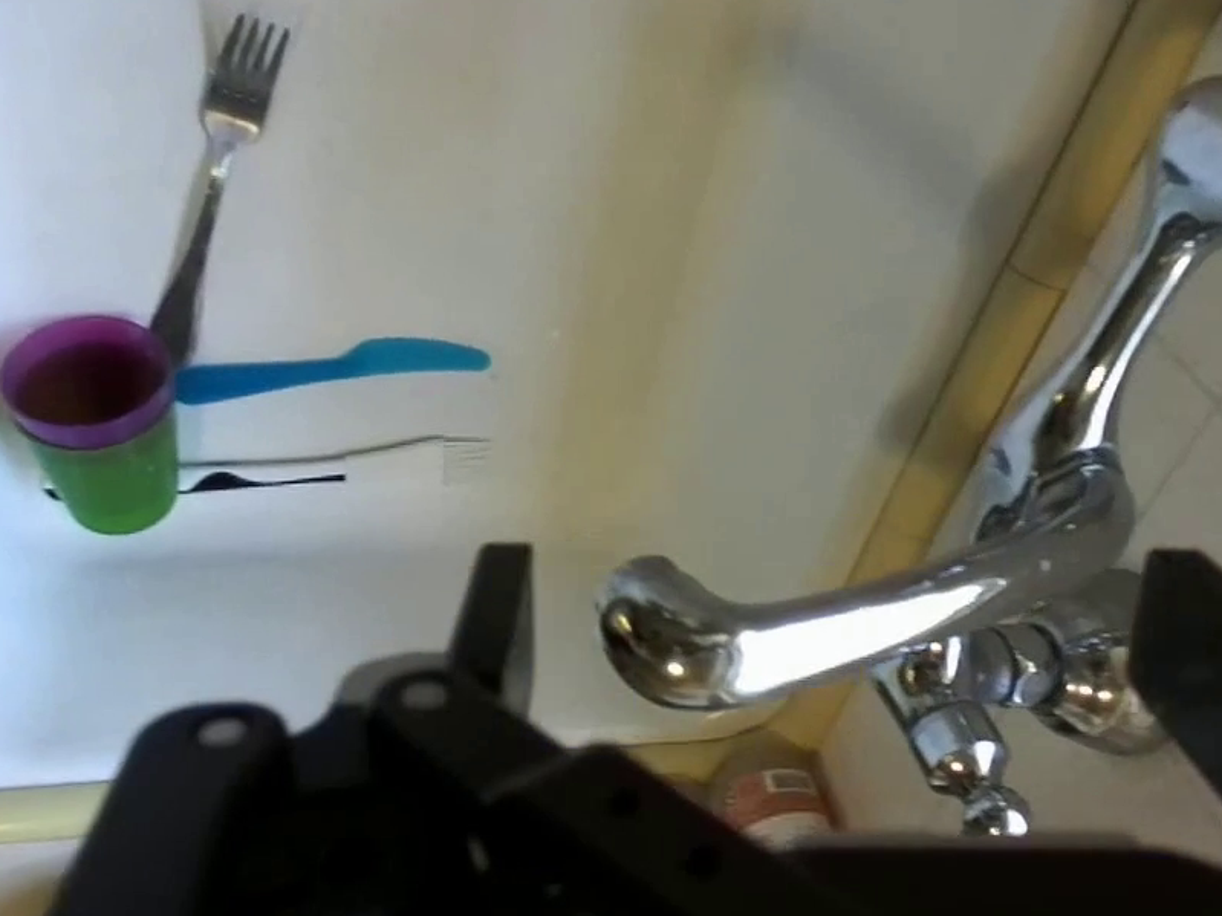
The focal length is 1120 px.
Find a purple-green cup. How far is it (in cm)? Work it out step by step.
Pixel: (87, 369)
Edge pixels: (52, 321), (165, 514)
Size in pixels = sqrt((165 - 52)**2 + (514 - 321)**2) = 224 px
Real size ~ 11.6 cm
Depth = focal length * real size / size in pixels = 1120 * 11.6 / 224 = 58.0 cm
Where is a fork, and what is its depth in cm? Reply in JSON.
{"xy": [237, 94], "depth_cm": 51.7}
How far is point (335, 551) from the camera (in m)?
0.698
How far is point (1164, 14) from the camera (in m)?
0.404
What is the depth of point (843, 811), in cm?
65.2
